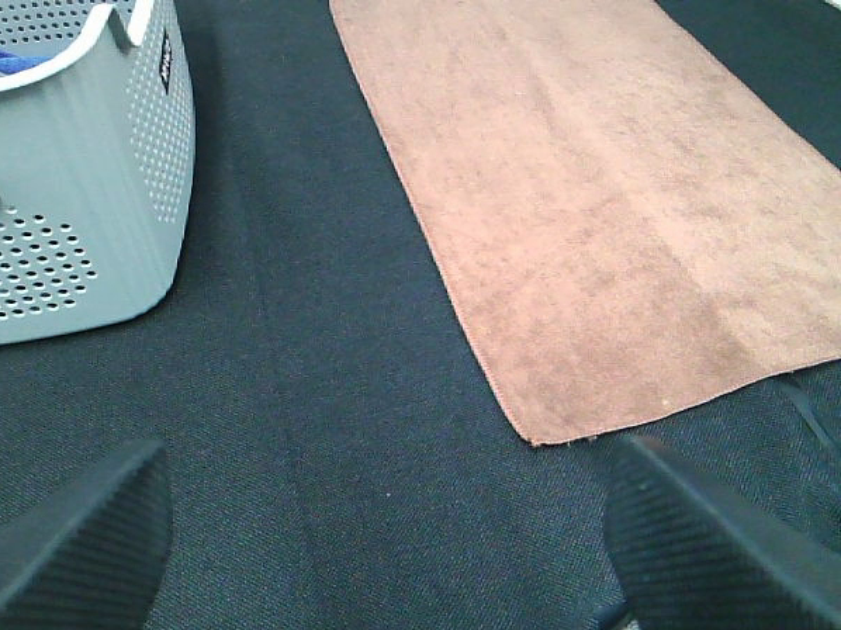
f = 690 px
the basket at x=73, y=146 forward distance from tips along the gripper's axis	249 millimeters
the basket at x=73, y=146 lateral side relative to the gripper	left
